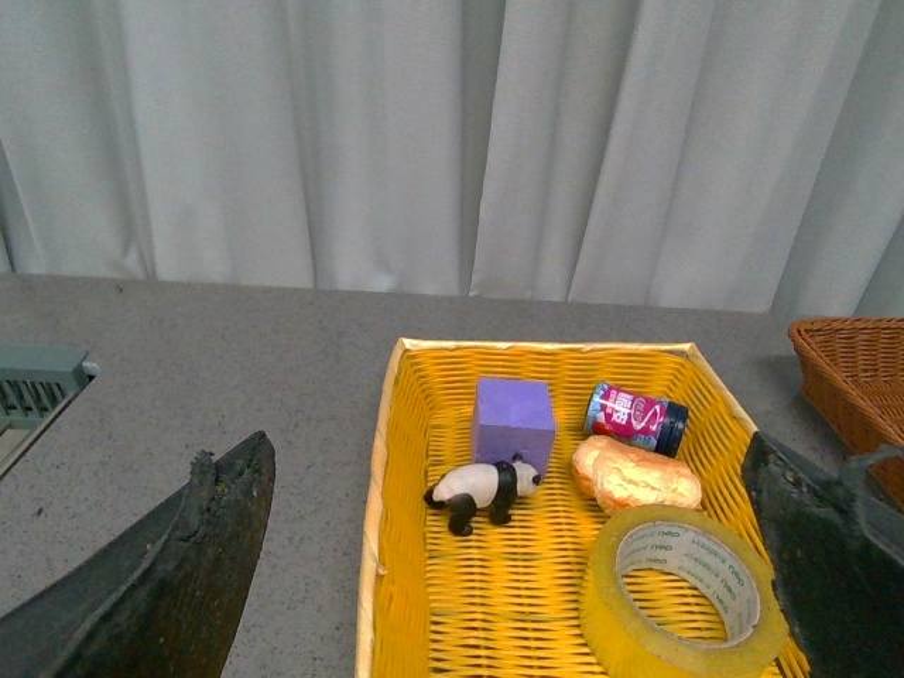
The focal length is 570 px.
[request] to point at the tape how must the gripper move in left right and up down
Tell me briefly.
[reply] Just 13.8 centimetres to the right and 23.1 centimetres down.
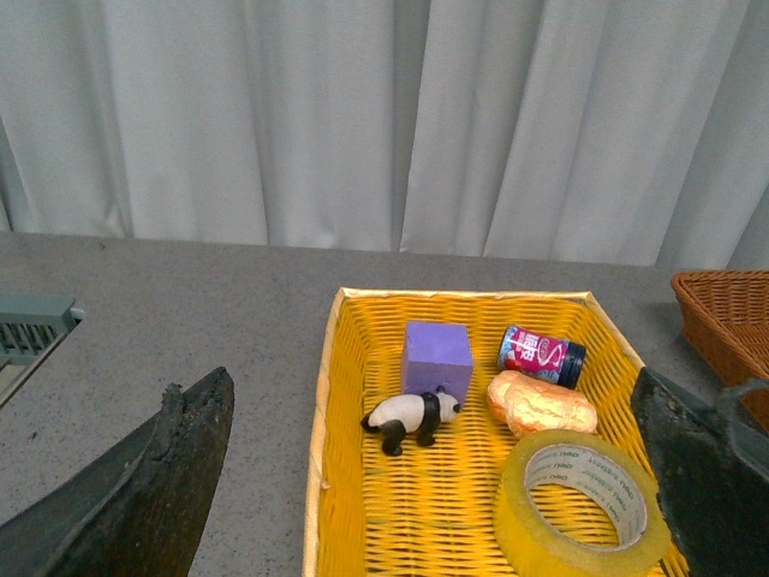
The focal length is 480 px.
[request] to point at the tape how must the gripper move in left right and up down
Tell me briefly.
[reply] Just 13.8 centimetres to the right and 23.1 centimetres down.
